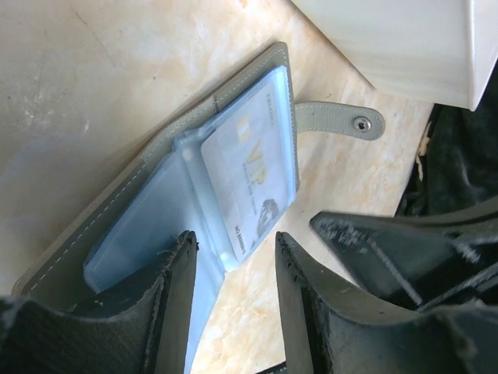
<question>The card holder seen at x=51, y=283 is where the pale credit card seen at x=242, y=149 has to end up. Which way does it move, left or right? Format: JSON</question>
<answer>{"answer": "left"}</answer>
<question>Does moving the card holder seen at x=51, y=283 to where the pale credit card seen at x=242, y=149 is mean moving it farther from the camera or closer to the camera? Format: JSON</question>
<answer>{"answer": "farther"}</answer>
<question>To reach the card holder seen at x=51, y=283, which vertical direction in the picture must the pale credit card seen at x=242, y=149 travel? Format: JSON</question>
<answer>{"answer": "down"}</answer>
